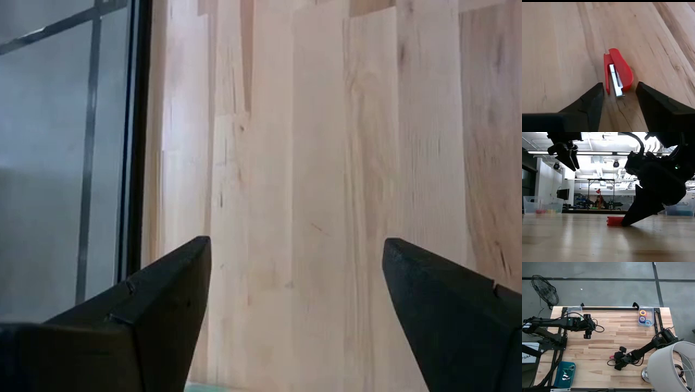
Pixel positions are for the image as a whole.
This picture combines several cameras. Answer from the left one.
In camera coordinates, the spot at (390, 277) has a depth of 0.102 m.
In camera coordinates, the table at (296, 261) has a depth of 0.305 m.
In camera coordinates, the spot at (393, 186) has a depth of 0.271 m.
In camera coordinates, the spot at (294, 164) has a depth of 0.314 m.
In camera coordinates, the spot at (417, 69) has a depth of 0.270 m.
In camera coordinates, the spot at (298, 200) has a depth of 0.309 m.
